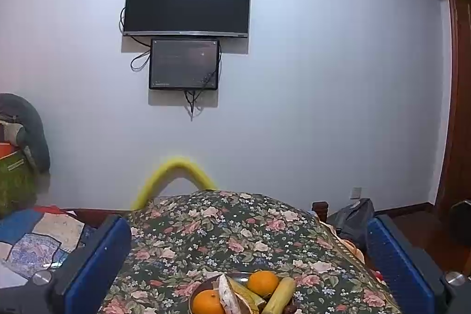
First claim: the yellow-green peel is nearer the camera than the dark television. Second claim: the dark television is nearer the camera than the yellow-green peel. Which is false, the first claim or the second claim? the second claim
In a camera coordinate system whose z axis points into the scene, would the yellow-green peel sit at a higher z than the dark television? no
Which of the yellow-green peel or the dark television sits with a smaller gap to the image's lower border? the yellow-green peel
If you pan a magnifier upward starting at the photo's bottom edge, which of the dark television or the yellow-green peel does it pass over first? the yellow-green peel
